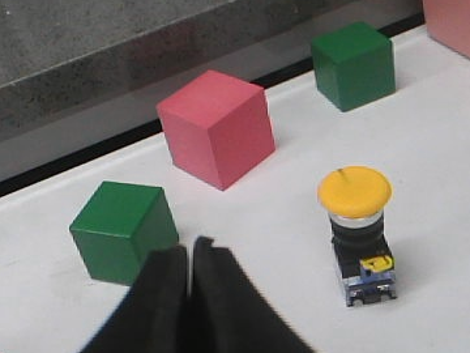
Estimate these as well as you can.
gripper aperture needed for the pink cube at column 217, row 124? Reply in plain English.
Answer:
0.089 m
